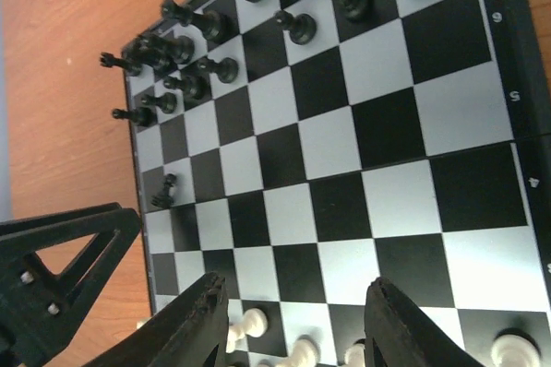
- Distance and direction, both horizontal and vertical, from the gripper's aim to the black pawn @ (300,26)? (in inches) Roughly is fine.
- 0 inches to the left; 2 inches up
- Which way and how far, on each of its three axes, should the hand travel to reach the board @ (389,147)? (in inches) Roughly is fine.
- 2 inches to the right; 0 inches up; 3 inches forward
- How far ahead of the fingertips, along the approach axis, is the black pawn @ (300,26)? (in inches) Roughly is fine.
- roughly 5 inches
